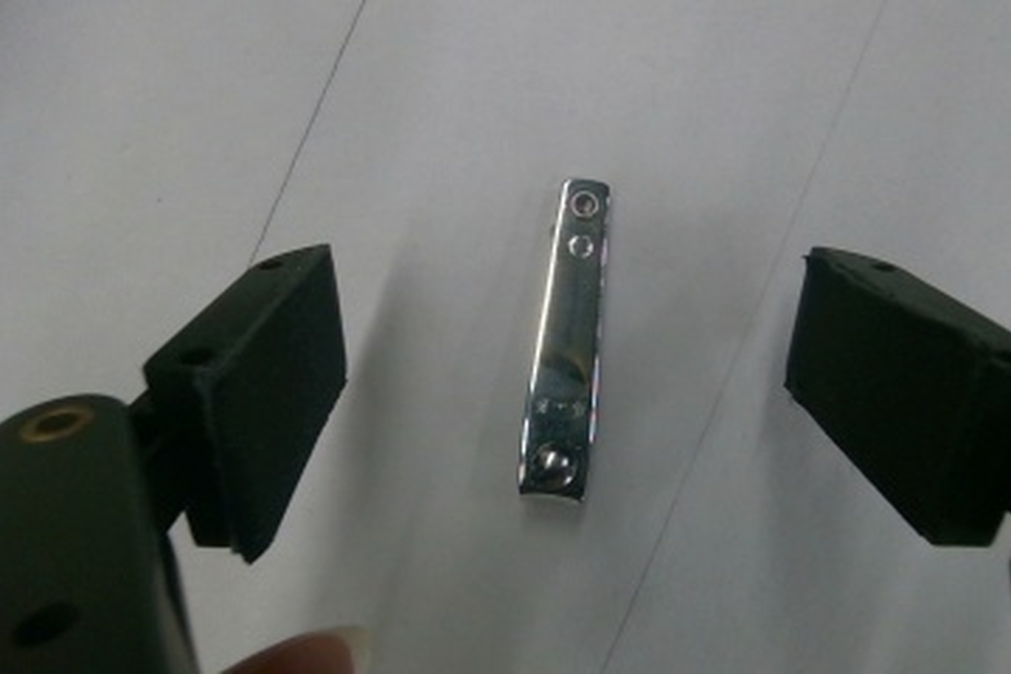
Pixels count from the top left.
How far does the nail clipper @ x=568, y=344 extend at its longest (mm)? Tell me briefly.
Judging from the image, the nail clipper @ x=568, y=344 is about 57 mm long.
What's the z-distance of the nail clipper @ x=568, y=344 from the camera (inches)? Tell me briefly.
In camera coordinates, the nail clipper @ x=568, y=344 has a depth of 4.2 in.
